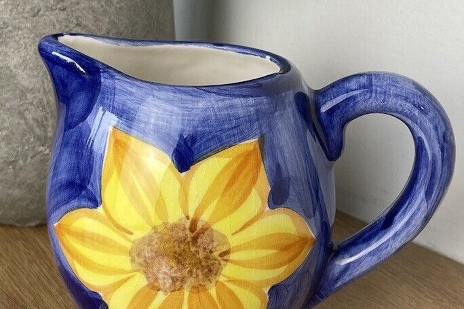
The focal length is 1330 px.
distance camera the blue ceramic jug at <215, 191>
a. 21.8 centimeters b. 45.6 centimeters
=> b.
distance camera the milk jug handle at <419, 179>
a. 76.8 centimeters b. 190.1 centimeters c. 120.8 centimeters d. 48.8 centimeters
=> d.
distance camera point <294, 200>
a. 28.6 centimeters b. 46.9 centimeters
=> b.
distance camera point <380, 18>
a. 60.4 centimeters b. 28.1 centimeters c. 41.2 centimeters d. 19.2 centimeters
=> a.
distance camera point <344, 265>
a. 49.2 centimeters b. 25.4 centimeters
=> a.
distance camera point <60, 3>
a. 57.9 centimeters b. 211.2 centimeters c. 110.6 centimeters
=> a.
